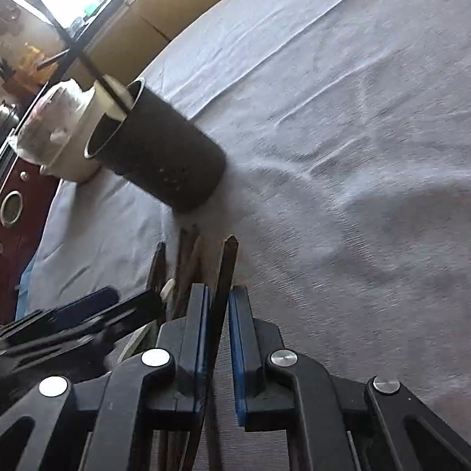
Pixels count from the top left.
**Question:** Please check if the dark holder's width goes beyond 10 cm. Yes or no?
**Answer:** No.

**Question:** From where this photo was taken, how far away is the dark holder? Roughly is fine.
**Answer:** 25 cm.

